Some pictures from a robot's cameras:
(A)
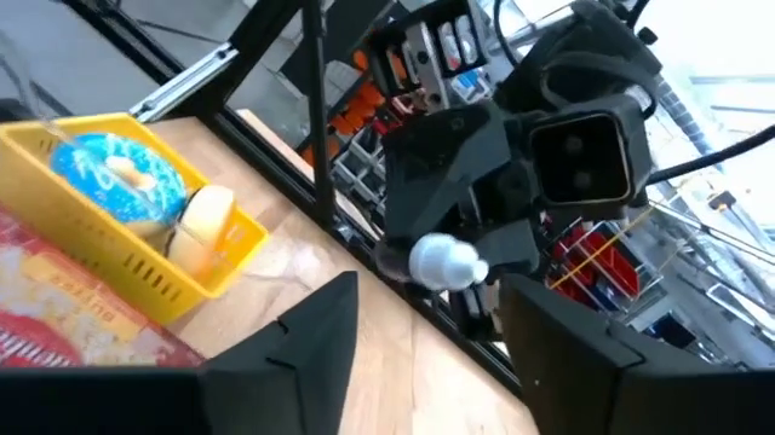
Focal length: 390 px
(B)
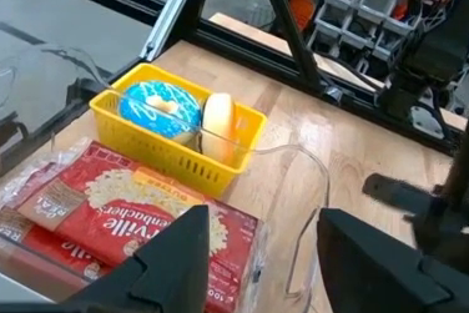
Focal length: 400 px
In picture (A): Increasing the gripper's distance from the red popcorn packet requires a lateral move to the right.
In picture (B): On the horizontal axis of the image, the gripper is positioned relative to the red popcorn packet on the right.
